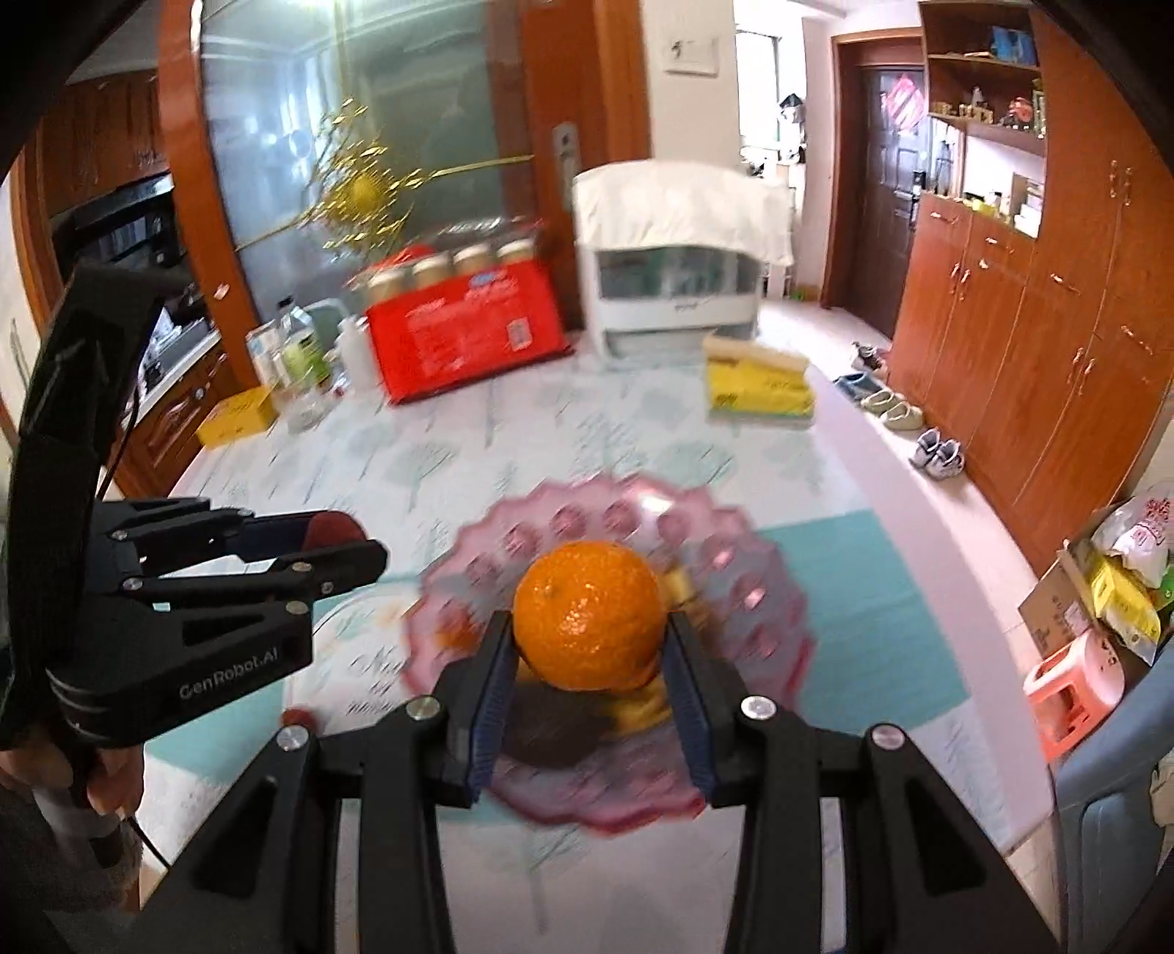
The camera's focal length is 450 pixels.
(1) I want to know how far the pink bowl is from the camera. No need to be exact. Use a full sentence.
Solution: The distance from the camera to the pink bowl is 0.23 metres.
(2) Find the true width of the tangerine. No need to be exact. Tell me briefly.
Solution: Edge to edge, the tangerine spans 0.04 metres.
(3) Checking: how far is the pink bowl located at 633,780 from the tangerine located at 588,604? No need to be exact. Use a full sentence.
Solution: Between the pink bowl located at 633,780 and the tangerine located at 588,604, the distance is 0.19 metres.
